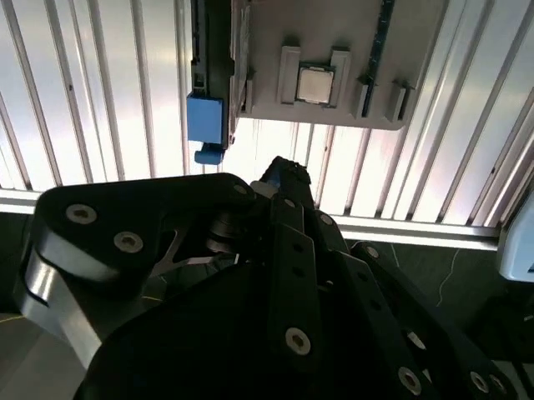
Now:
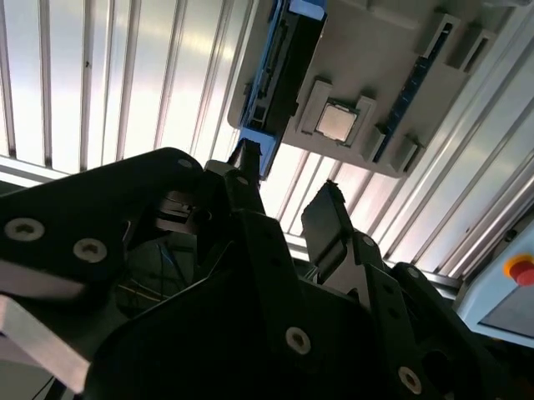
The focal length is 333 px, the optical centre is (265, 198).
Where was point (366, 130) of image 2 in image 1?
[349, 86]
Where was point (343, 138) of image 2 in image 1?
[326, 100]
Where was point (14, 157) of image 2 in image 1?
[31, 190]
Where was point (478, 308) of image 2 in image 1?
[524, 256]
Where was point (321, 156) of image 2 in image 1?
[311, 124]
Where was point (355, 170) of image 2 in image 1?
[351, 130]
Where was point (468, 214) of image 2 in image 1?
[488, 152]
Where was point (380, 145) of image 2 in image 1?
[365, 97]
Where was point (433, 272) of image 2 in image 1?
[465, 224]
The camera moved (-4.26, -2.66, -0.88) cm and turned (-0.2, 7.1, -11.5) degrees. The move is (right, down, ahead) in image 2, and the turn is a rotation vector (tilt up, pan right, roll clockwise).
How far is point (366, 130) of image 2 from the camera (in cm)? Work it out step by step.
Match in image 1: (349, 86)
Lens distortion: small
Without the rotation = (349, 86) rotated by (0.2, -7.1, 11.5) degrees = (327, 102)
Parallax in x = 327 - 366 = -39 px
Pixels from centre = 327 - 265 = 62 px
Depth = (focal length * move right - pixels from centre * move ahead) / parallax = (333 * (-4.26) - 62 * (-0.88)) / (-39) = (-1418.58 - (-54.56)) / (-39) = -1364.02 / (-39) = 35.0 cm
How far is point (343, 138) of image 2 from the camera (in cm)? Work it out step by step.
Match in image 1: (326, 100)
Lens distortion: small
Without the rotation = (326, 100) rotated by (0.2, -7.1, 11.5) degrees = (302, 110)
Parallax in x = 302 - 343 = -41 px
Pixels from centre = 302 - 265 = 37 px
Depth = (focal length * move right - pixels from centre * move ahead) / parallax = (333 * (-4.26) - 37 * (-0.88)) / (-41) = (-1418.58 - (-32.56)) / (-41) = -1386.02 / (-41) = 33.8 cm
